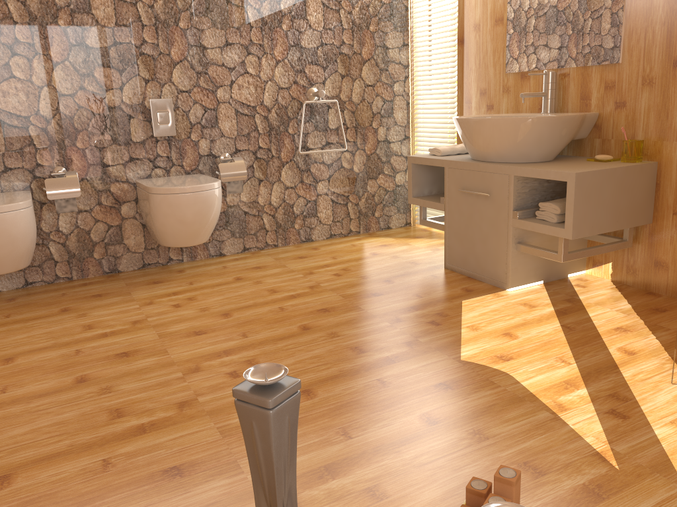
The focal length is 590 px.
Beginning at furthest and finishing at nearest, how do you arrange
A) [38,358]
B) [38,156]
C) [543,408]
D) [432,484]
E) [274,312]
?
[38,156]
[274,312]
[38,358]
[543,408]
[432,484]

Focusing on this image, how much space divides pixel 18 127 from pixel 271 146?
4.39 feet

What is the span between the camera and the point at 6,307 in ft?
9.12

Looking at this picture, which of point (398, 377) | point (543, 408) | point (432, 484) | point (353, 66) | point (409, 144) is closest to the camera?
point (432, 484)

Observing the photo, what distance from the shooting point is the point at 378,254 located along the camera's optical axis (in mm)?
3431

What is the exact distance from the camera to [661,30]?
2.38m

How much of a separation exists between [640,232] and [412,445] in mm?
1686

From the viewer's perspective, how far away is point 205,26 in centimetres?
321

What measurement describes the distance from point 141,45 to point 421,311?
6.62ft

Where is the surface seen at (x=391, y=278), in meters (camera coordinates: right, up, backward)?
(0.27, -0.13, -2.96)

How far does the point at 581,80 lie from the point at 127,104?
7.50ft

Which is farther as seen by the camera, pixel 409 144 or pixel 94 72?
pixel 409 144

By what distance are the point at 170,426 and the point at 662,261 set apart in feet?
6.94

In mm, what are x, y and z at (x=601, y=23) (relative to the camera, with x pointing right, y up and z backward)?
(1169, 1024, -2607)

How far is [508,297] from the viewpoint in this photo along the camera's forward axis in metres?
2.61

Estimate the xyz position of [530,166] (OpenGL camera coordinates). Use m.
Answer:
(0.82, 0.37, -2.51)

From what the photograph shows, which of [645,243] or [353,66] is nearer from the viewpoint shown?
[645,243]

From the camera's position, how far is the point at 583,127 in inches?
106

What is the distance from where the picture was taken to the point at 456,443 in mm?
1525

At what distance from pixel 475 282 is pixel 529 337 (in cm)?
70

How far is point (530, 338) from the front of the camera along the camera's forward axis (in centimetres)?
216

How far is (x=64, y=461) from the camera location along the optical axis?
1.52 meters

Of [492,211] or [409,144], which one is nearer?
[492,211]
